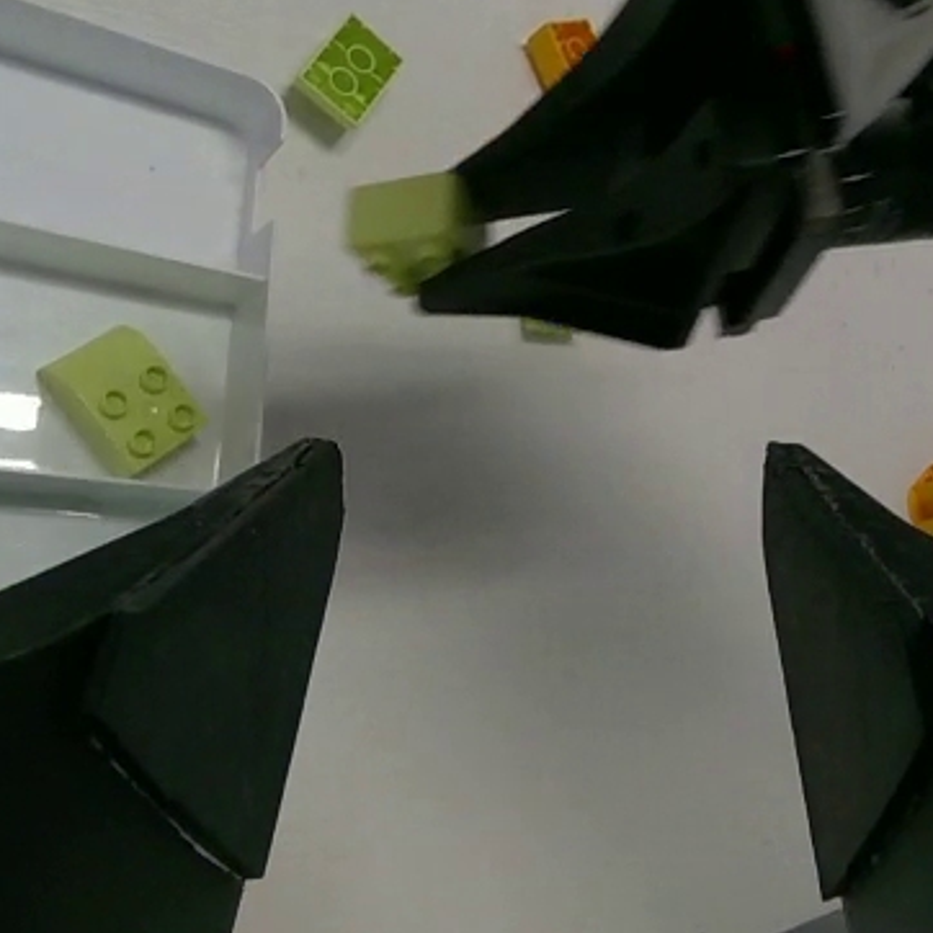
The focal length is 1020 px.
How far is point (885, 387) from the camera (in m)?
0.67
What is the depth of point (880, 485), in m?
0.63
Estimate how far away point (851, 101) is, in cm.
21.3
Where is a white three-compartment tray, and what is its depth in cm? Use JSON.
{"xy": [16, 179], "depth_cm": 35.7}
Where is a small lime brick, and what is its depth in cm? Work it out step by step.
Pixel: (119, 390)
Opposite edges: (84, 345), (165, 458)
Span in pixels = √((165 - 84)² + (458 - 345)²) = 139 px
Physical span ≈ 4.7 cm
Depth = focal length · physical span / span in pixels = 1020 · 4.7 / 139 = 34.5 cm
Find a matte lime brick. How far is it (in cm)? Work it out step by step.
Pixel: (411, 225)
Opposite edges: (357, 254), (468, 199)
Span in pixels = √((468 - 357)² + (254 - 199)²) = 124 px
Physical span ≈ 3.5 cm
Depth = focal length · physical span / span in pixels = 1020 · 3.5 / 124 = 28.8 cm
